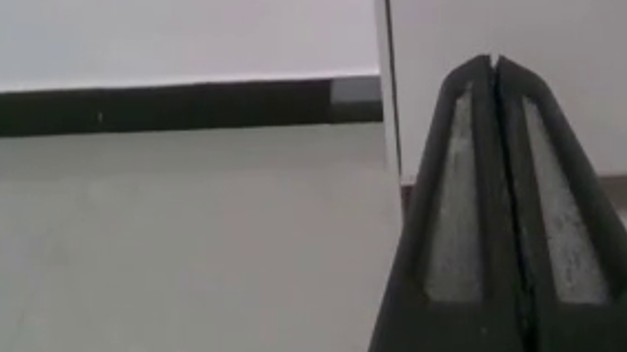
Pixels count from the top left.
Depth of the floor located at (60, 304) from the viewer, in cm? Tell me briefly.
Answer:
In camera coordinates, the floor located at (60, 304) has a depth of 67.7 cm.
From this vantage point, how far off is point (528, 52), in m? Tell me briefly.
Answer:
Point (528, 52) sits 0.466 m from the camera.
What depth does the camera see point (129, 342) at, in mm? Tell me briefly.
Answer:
Relative to the camera, point (129, 342) sits at a depth of 641 mm.
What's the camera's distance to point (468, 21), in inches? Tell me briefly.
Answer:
In camera coordinates, point (468, 21) has a depth of 17.9 in.
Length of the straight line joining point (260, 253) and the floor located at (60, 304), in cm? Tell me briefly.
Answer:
Taking depth into account, point (260, 253) and the floor located at (60, 304) are 17.4 cm apart.
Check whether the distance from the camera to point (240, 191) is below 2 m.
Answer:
Yes.
